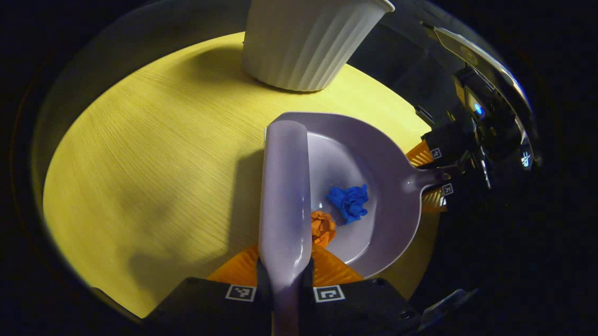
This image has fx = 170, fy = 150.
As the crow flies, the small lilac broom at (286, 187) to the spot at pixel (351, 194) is 0.103 metres.
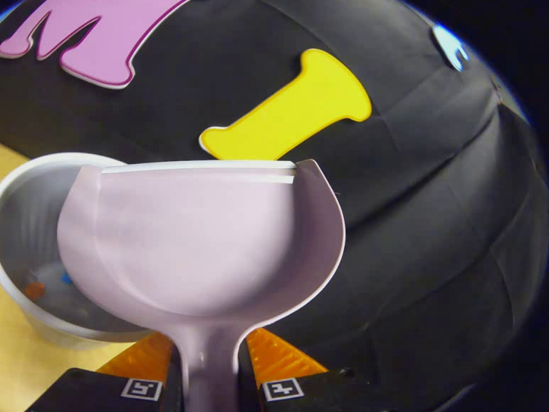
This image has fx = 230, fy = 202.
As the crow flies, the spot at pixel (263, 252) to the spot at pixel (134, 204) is 0.109 metres.
